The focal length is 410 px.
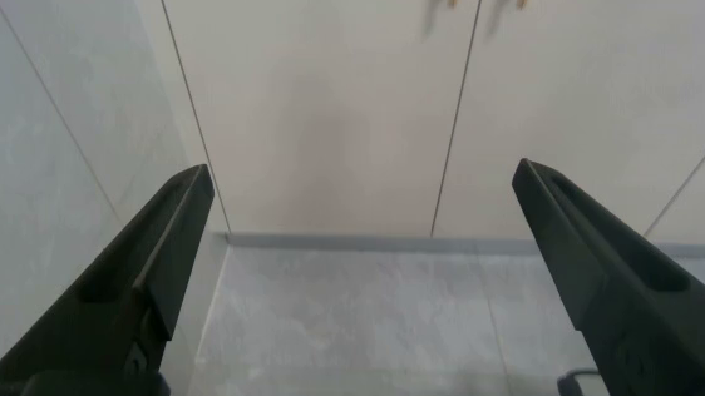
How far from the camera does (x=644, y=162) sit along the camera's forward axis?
66.2 cm

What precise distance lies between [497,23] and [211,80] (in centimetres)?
38.6

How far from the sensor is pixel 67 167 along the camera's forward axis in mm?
378

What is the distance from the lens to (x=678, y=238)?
0.802 m

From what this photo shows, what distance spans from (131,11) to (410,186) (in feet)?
1.577

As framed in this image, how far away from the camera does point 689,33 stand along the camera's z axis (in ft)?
1.689

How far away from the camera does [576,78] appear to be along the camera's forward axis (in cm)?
56.1

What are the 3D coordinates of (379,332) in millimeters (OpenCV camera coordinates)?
(50, 254, 776)

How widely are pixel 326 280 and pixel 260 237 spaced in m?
0.171

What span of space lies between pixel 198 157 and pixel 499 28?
1.593 ft

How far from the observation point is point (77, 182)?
0.392 m

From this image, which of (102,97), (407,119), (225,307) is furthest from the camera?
(225,307)

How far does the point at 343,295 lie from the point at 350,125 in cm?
37.5

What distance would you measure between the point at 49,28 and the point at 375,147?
435 mm

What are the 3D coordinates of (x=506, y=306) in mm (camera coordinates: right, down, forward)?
(301, 213, 816)

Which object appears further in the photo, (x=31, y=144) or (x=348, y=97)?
(x=348, y=97)

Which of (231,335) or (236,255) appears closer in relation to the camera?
(231,335)

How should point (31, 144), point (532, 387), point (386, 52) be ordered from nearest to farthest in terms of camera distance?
point (31, 144), point (386, 52), point (532, 387)

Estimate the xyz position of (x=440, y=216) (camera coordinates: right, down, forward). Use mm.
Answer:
(162, 33, 762)

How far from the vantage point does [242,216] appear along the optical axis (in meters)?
0.762

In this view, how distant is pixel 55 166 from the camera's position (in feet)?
1.191

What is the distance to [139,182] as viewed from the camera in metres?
0.511

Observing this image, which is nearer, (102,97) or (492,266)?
(102,97)
